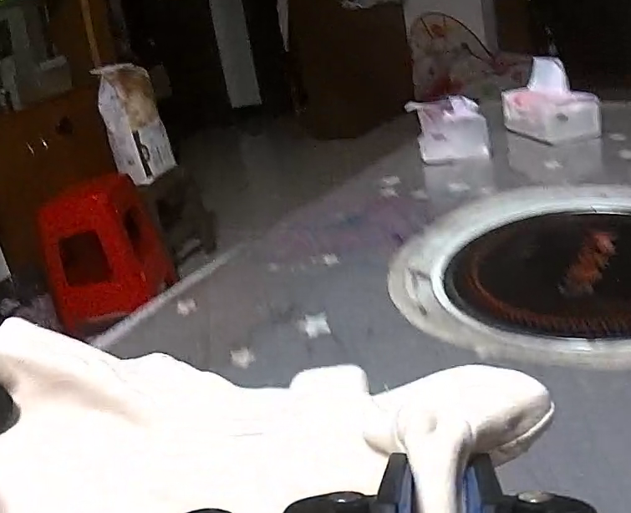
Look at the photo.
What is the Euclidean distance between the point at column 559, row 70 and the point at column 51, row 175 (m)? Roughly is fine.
1.9

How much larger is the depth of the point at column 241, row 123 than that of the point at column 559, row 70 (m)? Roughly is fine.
4.4

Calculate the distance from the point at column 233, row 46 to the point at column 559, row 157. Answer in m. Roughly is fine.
4.7

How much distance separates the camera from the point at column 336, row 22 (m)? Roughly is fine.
3.8

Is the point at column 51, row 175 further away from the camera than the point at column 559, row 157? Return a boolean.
true

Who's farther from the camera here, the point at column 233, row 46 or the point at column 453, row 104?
point at column 233, row 46

